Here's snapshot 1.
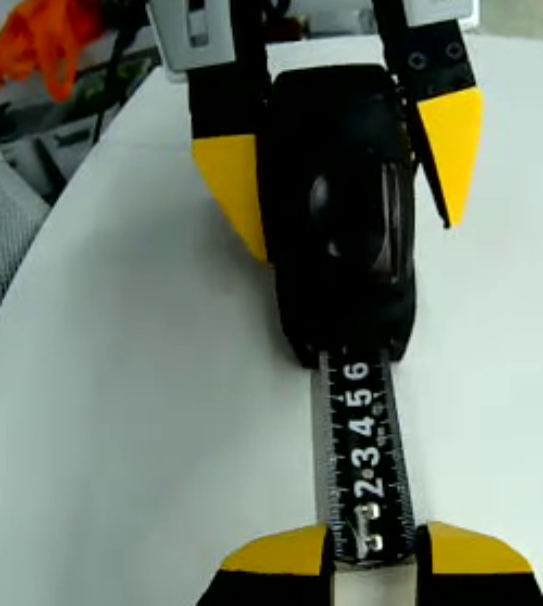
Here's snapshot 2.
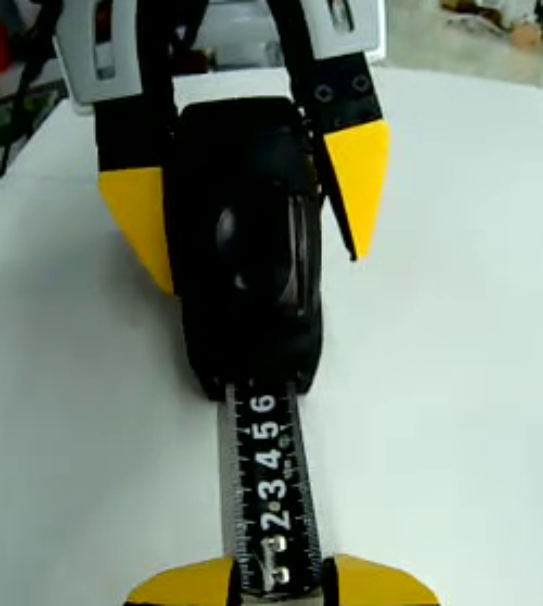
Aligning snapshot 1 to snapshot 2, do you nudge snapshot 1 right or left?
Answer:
left
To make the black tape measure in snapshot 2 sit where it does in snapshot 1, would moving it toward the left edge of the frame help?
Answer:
no
